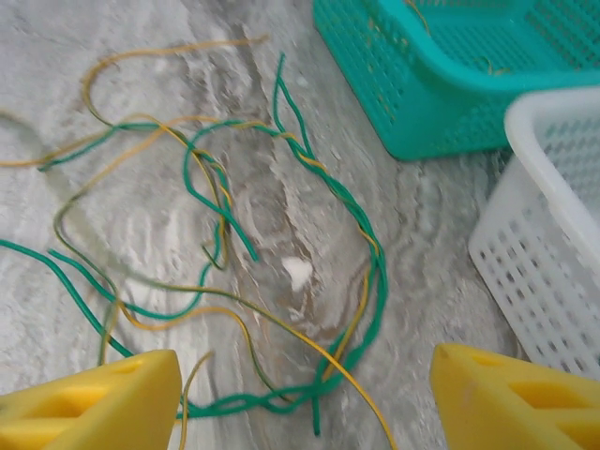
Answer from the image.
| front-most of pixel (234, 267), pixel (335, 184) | pixel (234, 267) |
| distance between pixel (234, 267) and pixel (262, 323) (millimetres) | 37 |
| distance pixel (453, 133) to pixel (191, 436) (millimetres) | 238 |
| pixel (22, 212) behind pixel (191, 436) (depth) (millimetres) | 36 |
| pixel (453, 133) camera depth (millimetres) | 250 |
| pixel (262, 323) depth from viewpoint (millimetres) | 203 |
